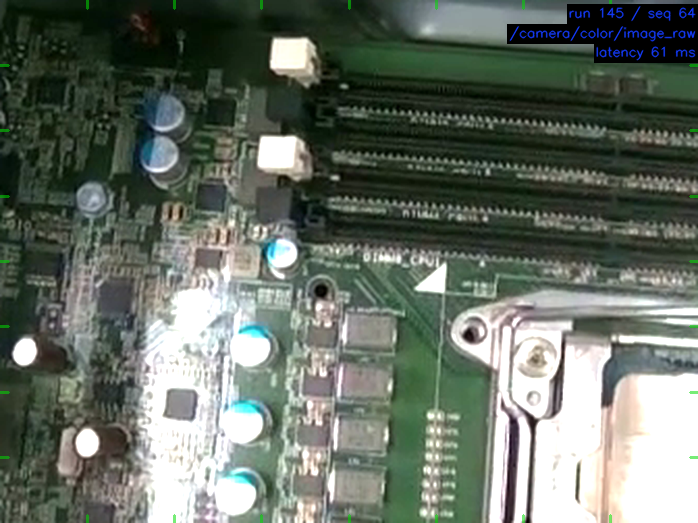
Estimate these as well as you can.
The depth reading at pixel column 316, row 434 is 17cm.
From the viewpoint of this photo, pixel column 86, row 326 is 18cm away.
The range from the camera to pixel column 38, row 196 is 18cm.
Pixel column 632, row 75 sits 18cm from the camera.
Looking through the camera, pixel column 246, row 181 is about 18cm away.
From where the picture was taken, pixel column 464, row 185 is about 18cm away.
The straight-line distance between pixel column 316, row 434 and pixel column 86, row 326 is 5cm.
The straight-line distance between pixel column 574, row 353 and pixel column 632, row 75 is 6cm.
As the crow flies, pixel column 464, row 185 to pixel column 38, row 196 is 9cm.
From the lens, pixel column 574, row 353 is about 16cm away.
